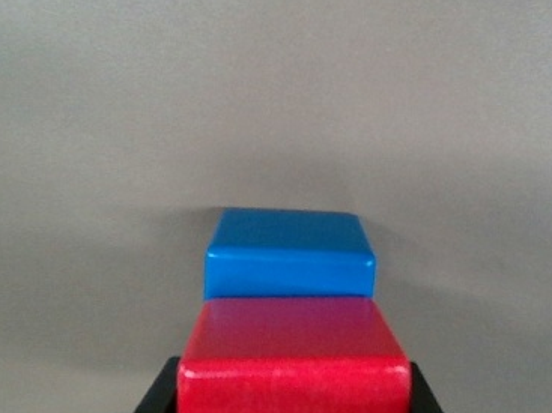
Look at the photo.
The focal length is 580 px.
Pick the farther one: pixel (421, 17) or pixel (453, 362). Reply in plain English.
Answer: pixel (453, 362)
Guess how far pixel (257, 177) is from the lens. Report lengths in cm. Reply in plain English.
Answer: 21.1 centimeters from the camera.
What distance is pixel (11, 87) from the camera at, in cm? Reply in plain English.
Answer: Estimated at 20.5 centimeters.
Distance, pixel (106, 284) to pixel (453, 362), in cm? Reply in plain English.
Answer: approx 13.7 centimeters
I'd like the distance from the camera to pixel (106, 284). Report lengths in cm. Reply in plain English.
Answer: Approximately 22.2 centimeters.
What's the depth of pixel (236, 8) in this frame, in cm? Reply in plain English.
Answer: It's about 19.7 centimeters away.
